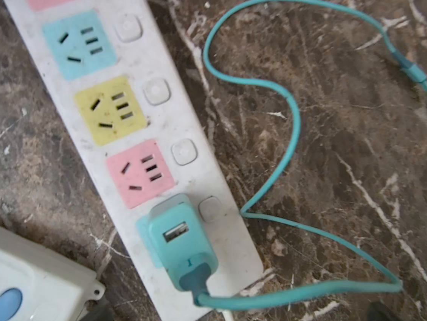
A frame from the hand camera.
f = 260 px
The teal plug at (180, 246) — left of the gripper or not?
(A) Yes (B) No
A
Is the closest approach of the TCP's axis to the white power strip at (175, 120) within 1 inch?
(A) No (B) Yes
A
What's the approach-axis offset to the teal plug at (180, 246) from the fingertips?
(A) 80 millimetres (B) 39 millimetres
B
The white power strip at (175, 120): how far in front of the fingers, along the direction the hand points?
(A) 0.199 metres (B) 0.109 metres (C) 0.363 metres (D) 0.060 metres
B
